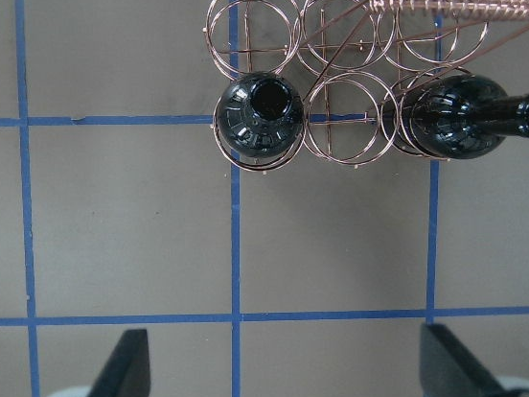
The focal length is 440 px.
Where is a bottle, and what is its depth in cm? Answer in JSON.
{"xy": [260, 109], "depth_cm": 26.6}
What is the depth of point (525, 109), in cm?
27.9
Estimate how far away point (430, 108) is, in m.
0.376
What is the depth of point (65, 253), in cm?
52.7
